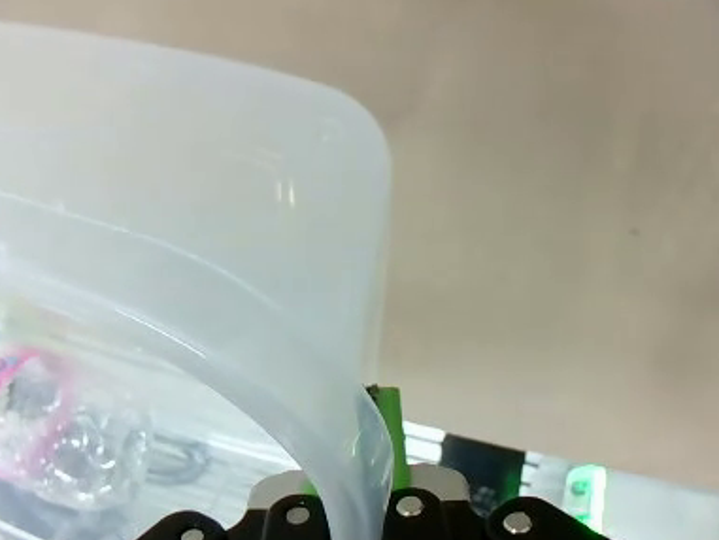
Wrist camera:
the depth at the spot at 597,301? 33.1 centimetres.
Tell me the distance between the camera and the spot at 493,318. 35.3 centimetres.
Estimate the distance that separates the spot at 350,102 and the spot at 401,178. 4.3 centimetres.
Let me check the distance from the spot at 697,140 to the spot at 493,318. 13.9 centimetres.
Need to know the nearer one: the spot at 697,140 or the spot at 644,469. The spot at 697,140.
The spot at 350,102 is less than 21 centimetres from camera, true? (yes/no) No.
